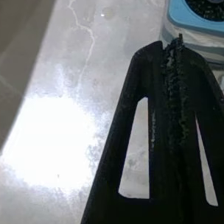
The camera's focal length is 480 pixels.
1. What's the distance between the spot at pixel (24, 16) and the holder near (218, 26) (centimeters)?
30.8 cm
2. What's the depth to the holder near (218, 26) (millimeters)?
508 mm
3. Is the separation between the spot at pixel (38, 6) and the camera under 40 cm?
no
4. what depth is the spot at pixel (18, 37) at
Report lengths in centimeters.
68.4 cm
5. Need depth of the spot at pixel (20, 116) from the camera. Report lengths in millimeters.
666 mm
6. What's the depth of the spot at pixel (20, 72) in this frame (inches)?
26.6 in
